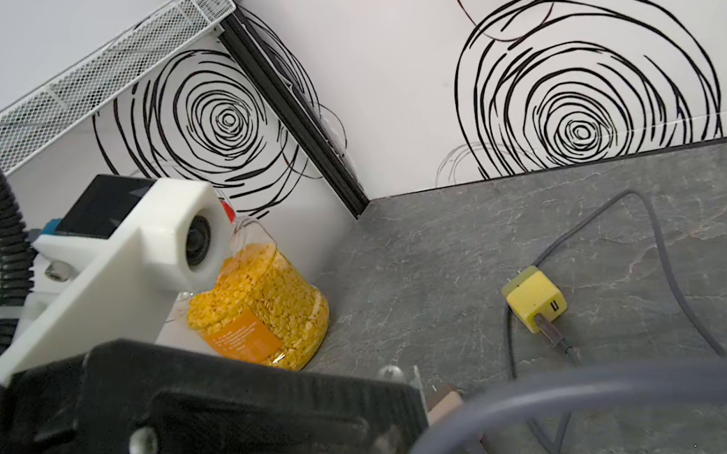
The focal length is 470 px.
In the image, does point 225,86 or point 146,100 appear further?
point 225,86

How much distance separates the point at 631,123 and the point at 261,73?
555 mm

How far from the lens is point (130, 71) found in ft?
1.990

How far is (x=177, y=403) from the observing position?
0.392ft

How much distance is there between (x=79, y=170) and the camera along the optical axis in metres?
0.628

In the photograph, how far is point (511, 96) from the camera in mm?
580

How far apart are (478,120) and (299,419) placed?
574 millimetres

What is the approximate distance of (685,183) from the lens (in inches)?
16.36

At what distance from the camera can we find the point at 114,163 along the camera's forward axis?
2.144 feet

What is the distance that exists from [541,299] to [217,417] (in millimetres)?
335

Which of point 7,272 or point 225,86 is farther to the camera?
point 225,86

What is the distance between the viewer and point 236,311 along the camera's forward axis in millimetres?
553

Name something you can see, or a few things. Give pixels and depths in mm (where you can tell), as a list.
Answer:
- grey cable (702, 392)
- yellow charger cube (535, 308): 398 mm

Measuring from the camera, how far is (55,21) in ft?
2.023

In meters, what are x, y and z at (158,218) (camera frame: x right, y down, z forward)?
(-0.067, -0.003, 0.167)

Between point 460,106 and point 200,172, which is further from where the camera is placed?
point 200,172

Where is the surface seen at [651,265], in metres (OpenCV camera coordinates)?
(0.250, 0.031, 0.380)

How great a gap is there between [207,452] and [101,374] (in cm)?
3.6
